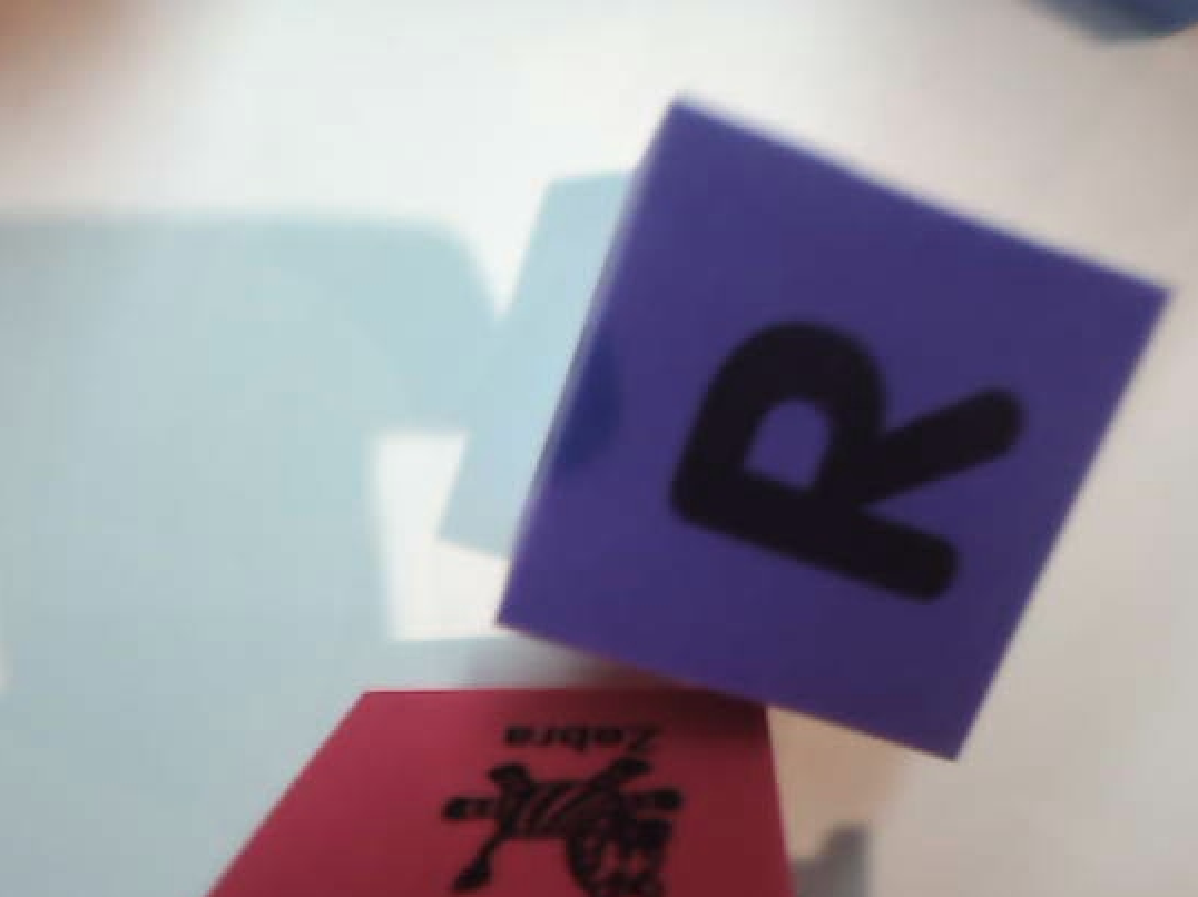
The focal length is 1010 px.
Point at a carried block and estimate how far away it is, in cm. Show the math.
Position in the image: (499, 878)
Opposite edges: (223, 879), (789, 879)
Size in the image = 789 - 223 = 566 px
Real size ≈ 4.9 cm
Distance from the camera = focal length · real size / size in the image = 1010 · 4.9 / 566 = 8.7 cm
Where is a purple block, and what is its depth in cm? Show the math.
Position in the image: (840, 395)
Opposite edges: (724, 691), (915, 199)
Size in the image = √((915 - 724)² + (691 - 199)²) = 528 px
Real size ≈ 5.0 cm
Distance from the camera = focal length · real size / size in the image = 1010 · 5.0 / 528 = 9.6 cm
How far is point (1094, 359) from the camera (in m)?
0.096
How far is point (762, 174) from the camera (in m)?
0.091
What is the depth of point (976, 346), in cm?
9.6
